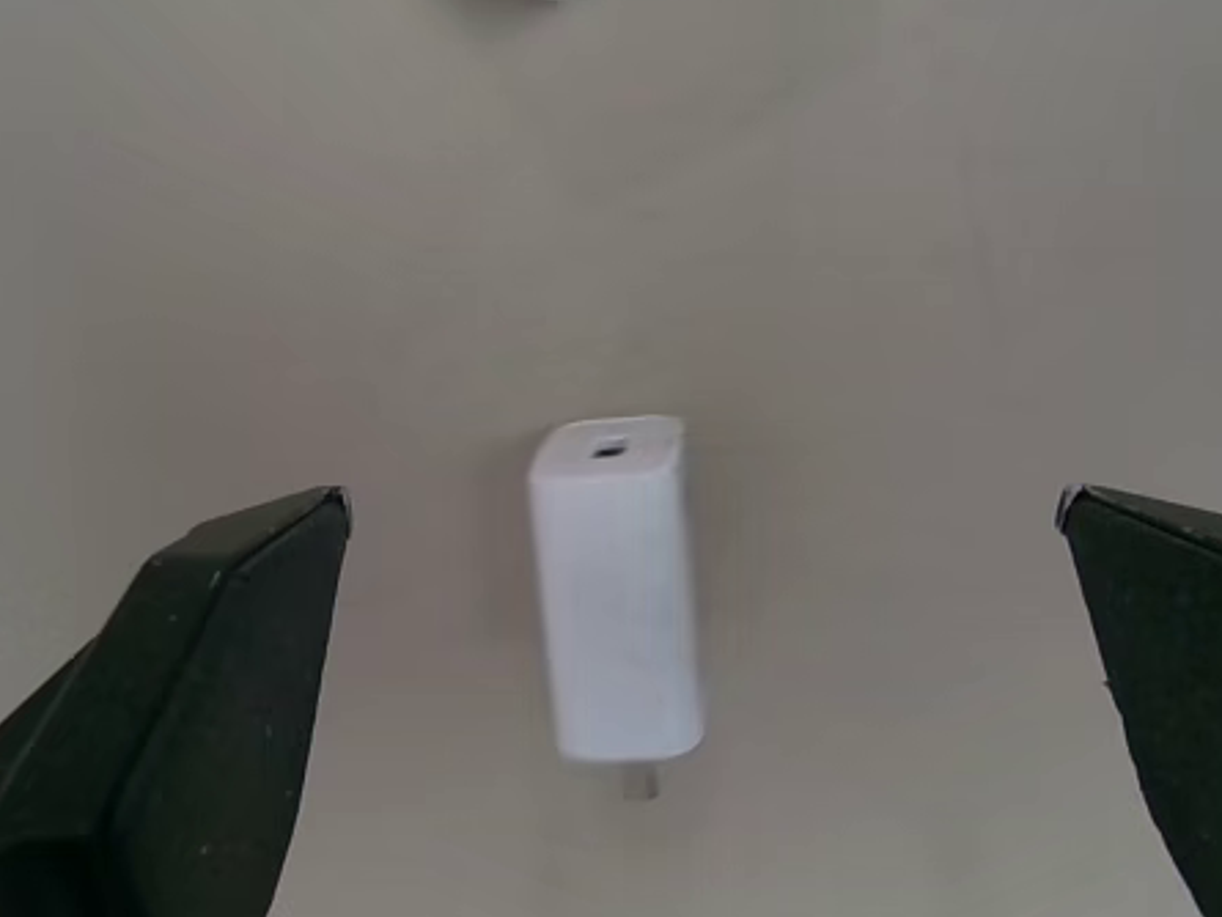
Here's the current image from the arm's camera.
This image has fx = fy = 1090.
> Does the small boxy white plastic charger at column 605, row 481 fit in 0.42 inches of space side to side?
no
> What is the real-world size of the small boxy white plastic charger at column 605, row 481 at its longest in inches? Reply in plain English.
Maybe 2.2 inches.
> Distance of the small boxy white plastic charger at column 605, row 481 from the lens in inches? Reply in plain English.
I'd say 6.5 inches.
